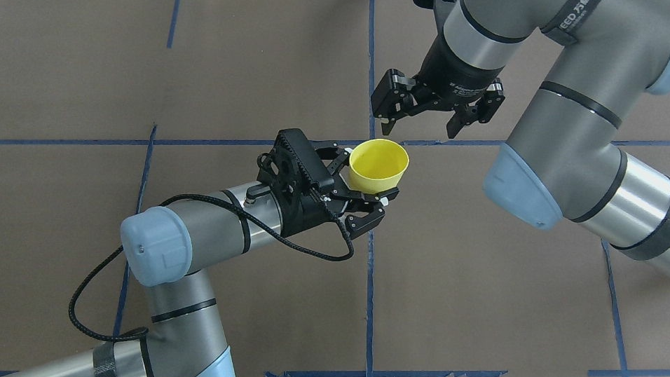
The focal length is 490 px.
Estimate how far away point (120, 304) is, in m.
0.789
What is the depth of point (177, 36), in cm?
97.5
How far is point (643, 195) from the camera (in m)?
0.394
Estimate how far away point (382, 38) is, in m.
0.979
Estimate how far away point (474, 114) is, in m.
0.609
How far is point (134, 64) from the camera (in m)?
0.953
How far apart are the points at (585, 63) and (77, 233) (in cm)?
82.4
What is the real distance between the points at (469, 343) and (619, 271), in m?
0.283
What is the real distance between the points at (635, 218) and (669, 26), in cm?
15.0
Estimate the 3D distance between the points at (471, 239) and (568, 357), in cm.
23.7
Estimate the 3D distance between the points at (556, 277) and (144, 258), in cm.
62.6
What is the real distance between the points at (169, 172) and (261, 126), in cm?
18.1
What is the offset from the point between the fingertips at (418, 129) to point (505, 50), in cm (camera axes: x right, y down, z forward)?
6.6, -4.4, -18.8
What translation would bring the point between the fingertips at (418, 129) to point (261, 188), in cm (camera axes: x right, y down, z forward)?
-17.9, 8.0, -10.7
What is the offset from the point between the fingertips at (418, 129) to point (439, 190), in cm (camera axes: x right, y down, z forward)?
5.4, 7.5, 22.5
